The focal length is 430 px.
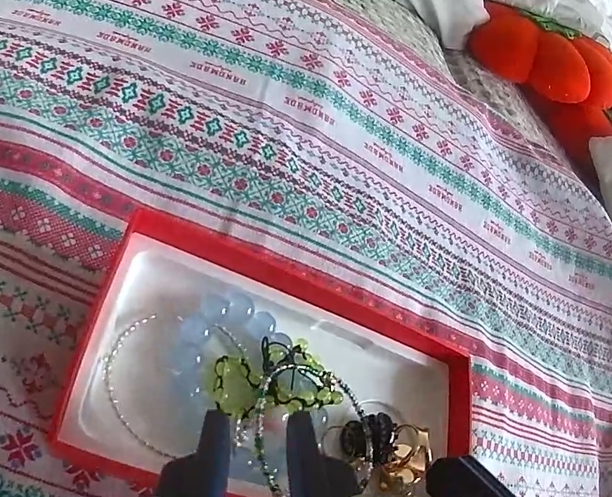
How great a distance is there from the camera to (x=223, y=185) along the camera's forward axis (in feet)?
0.77

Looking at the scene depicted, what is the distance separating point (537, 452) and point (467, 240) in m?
0.19

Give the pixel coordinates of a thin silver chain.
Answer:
(121, 382)

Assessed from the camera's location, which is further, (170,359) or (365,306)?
(365,306)

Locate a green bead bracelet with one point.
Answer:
[234, 378]

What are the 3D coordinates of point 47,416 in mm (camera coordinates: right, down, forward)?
(-105, 65, 143)

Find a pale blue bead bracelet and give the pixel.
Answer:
(205, 332)

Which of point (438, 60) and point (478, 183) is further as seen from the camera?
point (438, 60)

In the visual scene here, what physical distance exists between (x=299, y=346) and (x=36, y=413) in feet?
0.37

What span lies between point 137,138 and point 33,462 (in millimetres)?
171

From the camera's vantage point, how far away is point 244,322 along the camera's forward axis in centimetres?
16.9

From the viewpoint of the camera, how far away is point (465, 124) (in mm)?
407

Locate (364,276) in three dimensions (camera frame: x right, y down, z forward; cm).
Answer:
(3.5, 1.6, 26.0)

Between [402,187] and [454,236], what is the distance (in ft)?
0.22

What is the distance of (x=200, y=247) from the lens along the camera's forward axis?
16.8cm

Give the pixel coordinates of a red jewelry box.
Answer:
(296,271)

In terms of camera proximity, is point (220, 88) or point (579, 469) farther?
point (579, 469)

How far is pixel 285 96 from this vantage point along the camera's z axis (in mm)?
304

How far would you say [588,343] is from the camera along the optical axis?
1.338ft

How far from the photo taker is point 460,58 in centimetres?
69.7

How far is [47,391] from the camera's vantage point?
146 mm
